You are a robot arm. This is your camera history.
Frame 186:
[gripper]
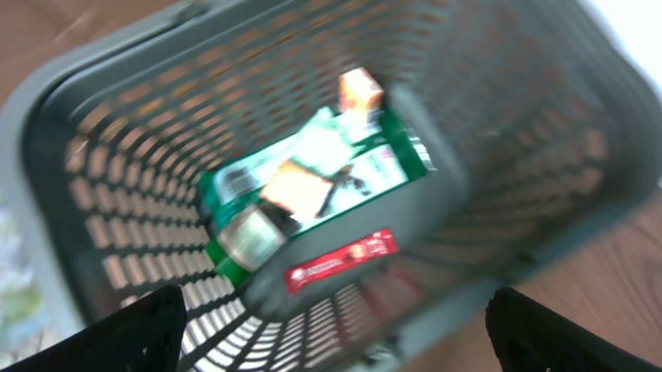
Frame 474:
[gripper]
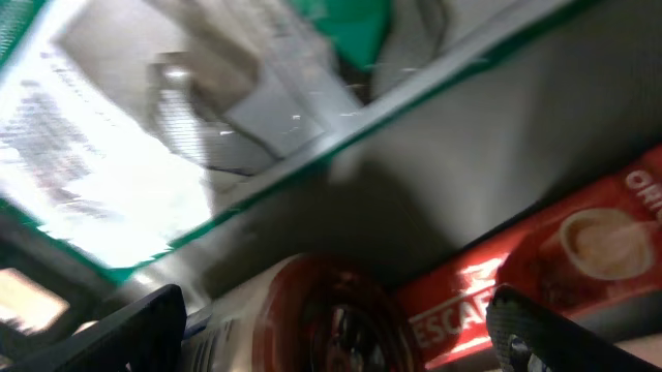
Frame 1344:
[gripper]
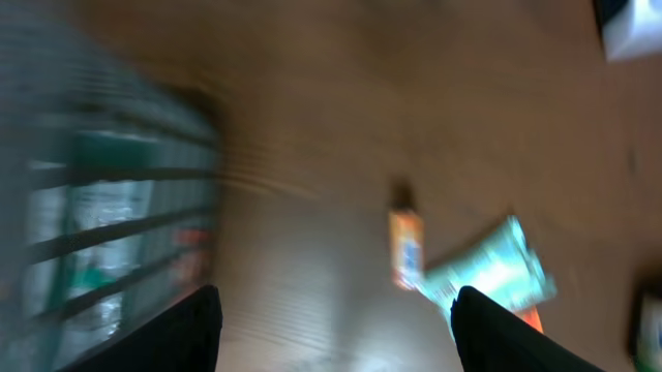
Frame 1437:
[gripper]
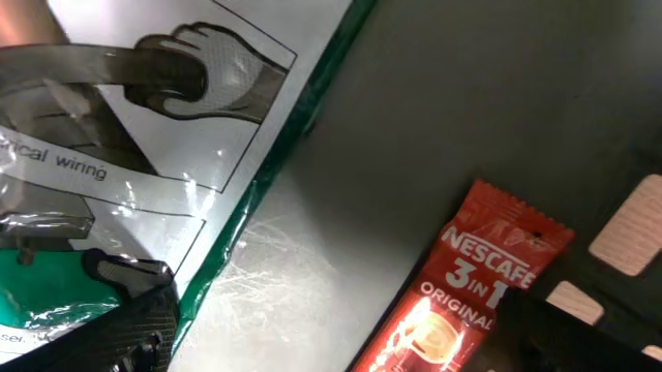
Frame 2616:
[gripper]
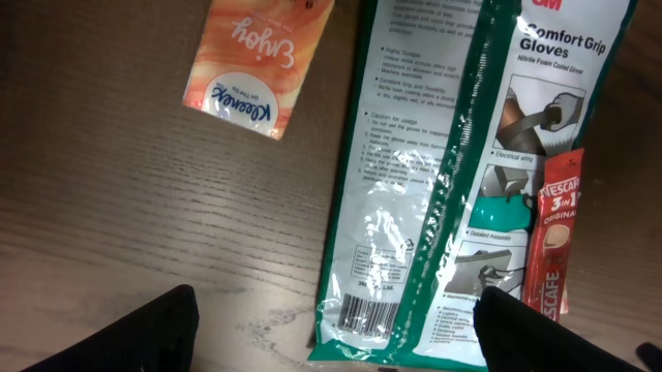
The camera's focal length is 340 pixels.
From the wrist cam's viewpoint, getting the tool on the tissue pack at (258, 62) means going up.
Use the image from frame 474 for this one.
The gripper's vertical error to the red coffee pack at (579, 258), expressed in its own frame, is 18 millimetres up.
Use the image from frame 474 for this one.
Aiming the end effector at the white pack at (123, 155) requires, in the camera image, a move up.
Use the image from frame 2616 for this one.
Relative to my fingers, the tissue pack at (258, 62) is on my left.
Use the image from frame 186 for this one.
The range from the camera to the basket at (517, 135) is 365 millimetres.
